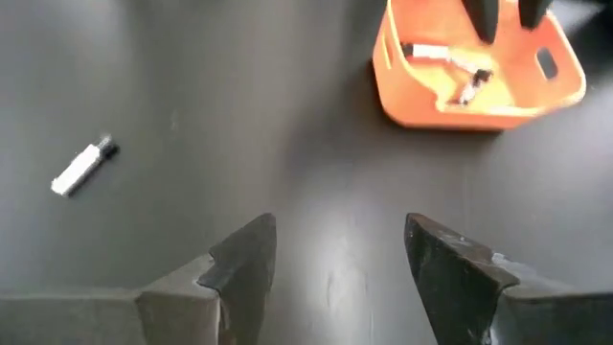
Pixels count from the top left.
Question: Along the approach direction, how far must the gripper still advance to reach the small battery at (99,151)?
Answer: 104 millimeters

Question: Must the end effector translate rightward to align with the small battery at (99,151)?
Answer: no

